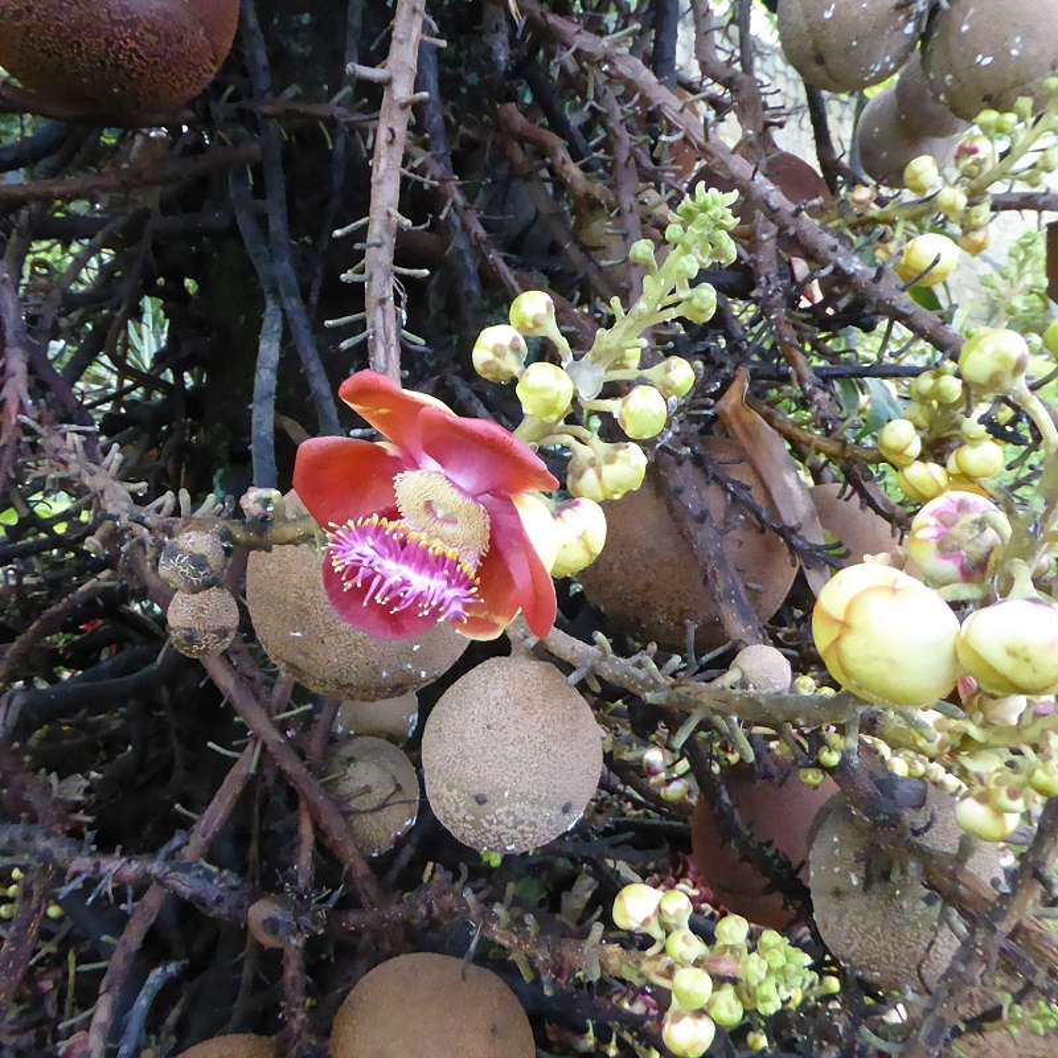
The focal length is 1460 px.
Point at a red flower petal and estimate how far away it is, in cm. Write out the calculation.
Location: (482, 455)
Opposite edges: (418, 426), (556, 488)
Apparent size = √((556 - 418)² + (488 - 426)²) = 151 px
Actual size ≈ 4.1 cm
Depth = focal length × actual size / apparent size = 1460 × 4.1 / 151 = 39.6 cm
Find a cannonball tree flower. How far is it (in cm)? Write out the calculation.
Location: (429, 519)
Opposite edges: (339, 392), (540, 635)
Apparent size = √((540 - 339)² + (635 - 392)²) = 315 px
Actual size ≈ 9.4 cm
Depth = focal length × actual size / apparent size = 1460 × 9.4 / 315 = 43.6 cm
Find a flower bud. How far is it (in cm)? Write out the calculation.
Location: (886, 636)
Opposite edges: (825, 585), (950, 691)
Apparent size = √((950 - 825)² + (691 - 585)²) = 164 px
Actual size ≈ 3.8 cm
Depth = focal length × actual size / apparent size = 1460 × 3.8 / 164 = 33.8 cm
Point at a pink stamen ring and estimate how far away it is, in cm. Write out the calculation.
Location: (401, 569)
Opposite edges: (327, 537), (475, 599)
Apparent size = √((475 - 327)² + (599 - 537)²) = 160 px
Actual size ≈ 4.8 cm
Depth = focal length × actual size / apparent size = 1460 × 4.8 / 160 = 43.8 cm
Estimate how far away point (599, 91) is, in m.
0.618
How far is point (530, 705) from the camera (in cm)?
50.2
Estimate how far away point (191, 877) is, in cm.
55.1
